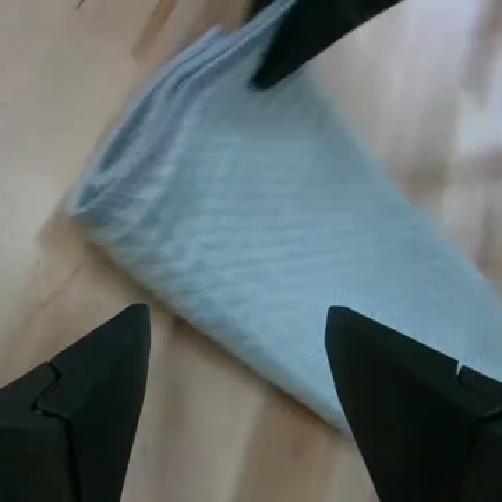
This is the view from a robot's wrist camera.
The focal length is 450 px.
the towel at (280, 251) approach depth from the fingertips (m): 0.045
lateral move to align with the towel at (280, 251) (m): right 0.017
